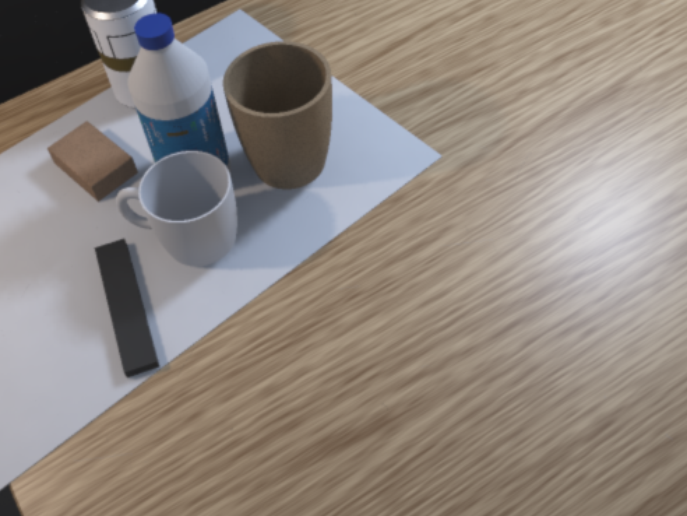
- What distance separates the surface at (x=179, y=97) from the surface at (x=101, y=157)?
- Around 14.9 centimeters
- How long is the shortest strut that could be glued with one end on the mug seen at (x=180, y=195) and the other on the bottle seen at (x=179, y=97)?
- Around 0.8 centimeters
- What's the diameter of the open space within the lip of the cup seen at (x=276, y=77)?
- Around 8.6 centimeters
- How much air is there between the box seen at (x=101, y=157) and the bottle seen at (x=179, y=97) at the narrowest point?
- Around 2.3 centimeters
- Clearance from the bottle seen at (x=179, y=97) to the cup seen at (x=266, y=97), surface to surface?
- Around 1.0 centimeters
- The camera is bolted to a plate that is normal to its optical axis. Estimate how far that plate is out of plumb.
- Around 55 degrees
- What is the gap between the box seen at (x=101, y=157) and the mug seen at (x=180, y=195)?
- Around 5.4 centimeters
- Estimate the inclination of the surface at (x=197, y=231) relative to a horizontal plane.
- Around 89 degrees
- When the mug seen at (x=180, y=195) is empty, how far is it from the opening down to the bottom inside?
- Around 7.1 centimeters
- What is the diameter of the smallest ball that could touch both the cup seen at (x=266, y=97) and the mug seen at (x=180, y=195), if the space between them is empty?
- Around 3.3 centimeters
